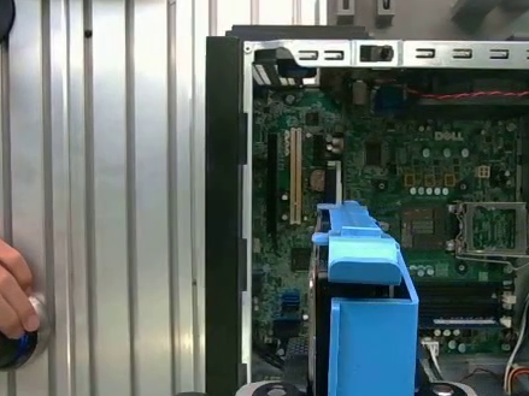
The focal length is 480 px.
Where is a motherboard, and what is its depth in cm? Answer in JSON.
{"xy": [434, 173], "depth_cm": 43.7}
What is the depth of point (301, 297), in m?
0.438
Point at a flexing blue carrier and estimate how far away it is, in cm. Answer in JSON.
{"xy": [372, 346], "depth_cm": 11.2}
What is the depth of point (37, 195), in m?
0.455
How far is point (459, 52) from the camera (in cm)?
28.0
